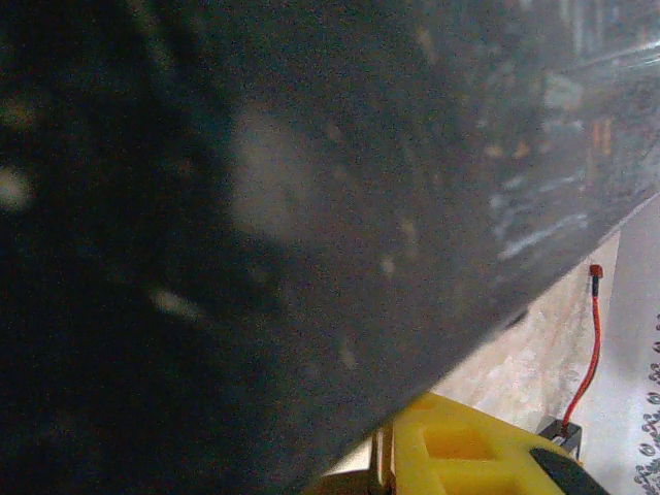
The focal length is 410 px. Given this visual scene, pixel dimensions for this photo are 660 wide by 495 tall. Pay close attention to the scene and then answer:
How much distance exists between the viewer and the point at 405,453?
6.1 centimetres

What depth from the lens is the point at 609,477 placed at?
48.5 cm

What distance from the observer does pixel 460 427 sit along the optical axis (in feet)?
0.230

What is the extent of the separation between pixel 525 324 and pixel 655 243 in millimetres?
363

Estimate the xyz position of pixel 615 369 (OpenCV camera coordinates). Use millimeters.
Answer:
(366, 149, 503)

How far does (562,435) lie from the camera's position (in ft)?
1.056

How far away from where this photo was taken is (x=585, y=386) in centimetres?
34.5

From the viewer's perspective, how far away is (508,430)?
0.067 meters

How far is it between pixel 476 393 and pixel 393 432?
7.42 inches

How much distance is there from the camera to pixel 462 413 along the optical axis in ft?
0.239

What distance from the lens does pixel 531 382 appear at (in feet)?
0.967

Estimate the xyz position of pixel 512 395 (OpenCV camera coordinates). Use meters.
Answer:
(0.127, 0.097, 0.270)

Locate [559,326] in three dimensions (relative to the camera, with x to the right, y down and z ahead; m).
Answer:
(0.195, 0.062, 0.331)

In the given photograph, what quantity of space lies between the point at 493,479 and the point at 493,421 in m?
0.014

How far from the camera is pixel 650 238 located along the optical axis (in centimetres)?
50.6
